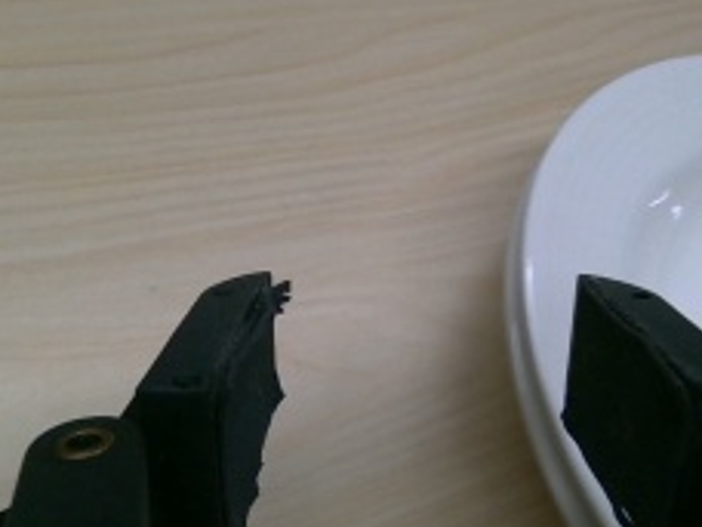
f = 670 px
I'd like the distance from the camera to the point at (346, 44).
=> Approximately 25.2 centimetres.
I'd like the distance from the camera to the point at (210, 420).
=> Approximately 7.3 centimetres.
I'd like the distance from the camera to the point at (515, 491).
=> Approximately 16.4 centimetres.
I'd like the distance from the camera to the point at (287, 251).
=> Approximately 19.6 centimetres.
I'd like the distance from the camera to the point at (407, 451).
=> Approximately 16.6 centimetres.
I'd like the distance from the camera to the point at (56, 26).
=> Approximately 23.5 centimetres.
